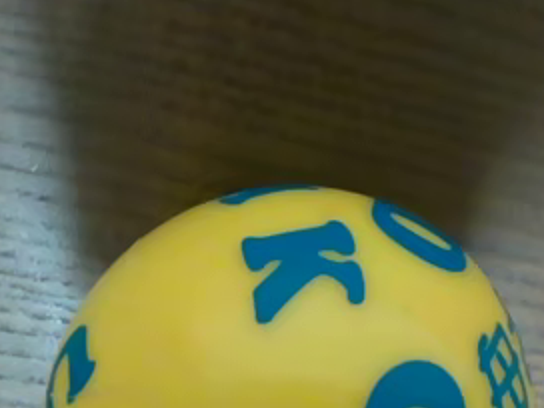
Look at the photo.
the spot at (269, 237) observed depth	0.071 m.
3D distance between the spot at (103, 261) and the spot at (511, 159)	0.073 m.
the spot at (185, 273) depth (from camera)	0.070 m.
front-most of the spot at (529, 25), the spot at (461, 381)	The spot at (461, 381).
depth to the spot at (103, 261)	0.116 m.
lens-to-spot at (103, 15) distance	0.100 m.
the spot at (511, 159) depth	0.111 m.
